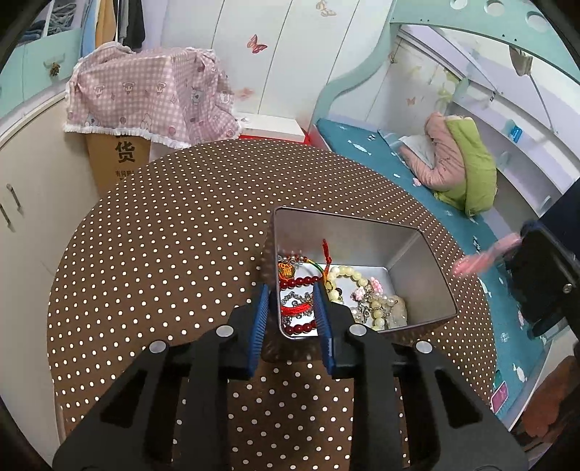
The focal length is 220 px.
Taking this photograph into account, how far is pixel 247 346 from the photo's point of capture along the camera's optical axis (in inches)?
2.90

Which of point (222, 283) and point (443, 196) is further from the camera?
point (443, 196)

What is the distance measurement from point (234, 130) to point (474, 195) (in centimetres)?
143.9

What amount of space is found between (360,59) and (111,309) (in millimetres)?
1684

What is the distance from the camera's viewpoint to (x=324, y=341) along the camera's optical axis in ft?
0.26

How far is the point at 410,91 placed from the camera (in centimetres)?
126.6

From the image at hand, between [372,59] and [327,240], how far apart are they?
5.161 feet

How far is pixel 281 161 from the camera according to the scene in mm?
339

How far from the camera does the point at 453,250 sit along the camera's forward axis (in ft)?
0.99

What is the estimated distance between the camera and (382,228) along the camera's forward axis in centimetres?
18.2

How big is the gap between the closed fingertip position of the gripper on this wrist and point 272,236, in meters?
0.04

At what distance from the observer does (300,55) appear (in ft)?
3.51

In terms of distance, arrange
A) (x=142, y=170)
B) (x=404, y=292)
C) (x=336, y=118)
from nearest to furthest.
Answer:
1. (x=404, y=292)
2. (x=142, y=170)
3. (x=336, y=118)

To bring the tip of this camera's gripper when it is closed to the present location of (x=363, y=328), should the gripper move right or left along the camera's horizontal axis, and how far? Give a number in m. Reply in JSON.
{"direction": "right", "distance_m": 0.029}

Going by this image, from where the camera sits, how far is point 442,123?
1020 millimetres

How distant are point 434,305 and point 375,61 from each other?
1610mm

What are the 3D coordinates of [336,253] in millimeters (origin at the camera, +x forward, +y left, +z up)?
(203, -43, -19)

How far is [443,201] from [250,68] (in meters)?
1.44

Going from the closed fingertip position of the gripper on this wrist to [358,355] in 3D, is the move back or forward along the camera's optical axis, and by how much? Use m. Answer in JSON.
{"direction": "back", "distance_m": 0.063}

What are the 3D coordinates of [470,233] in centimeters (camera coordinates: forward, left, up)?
(97.2, -104.5, 0.1)

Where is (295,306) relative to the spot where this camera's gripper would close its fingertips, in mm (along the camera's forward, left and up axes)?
(47, -6, -25)

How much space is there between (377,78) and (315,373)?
5.624 feet

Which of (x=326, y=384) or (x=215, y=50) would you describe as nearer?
(x=326, y=384)

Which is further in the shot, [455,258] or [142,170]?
[455,258]

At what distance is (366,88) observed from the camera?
1.26 metres

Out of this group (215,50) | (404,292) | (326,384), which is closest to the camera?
(326,384)

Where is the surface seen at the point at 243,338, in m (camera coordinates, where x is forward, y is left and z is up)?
(0.078, 0.018, -0.041)
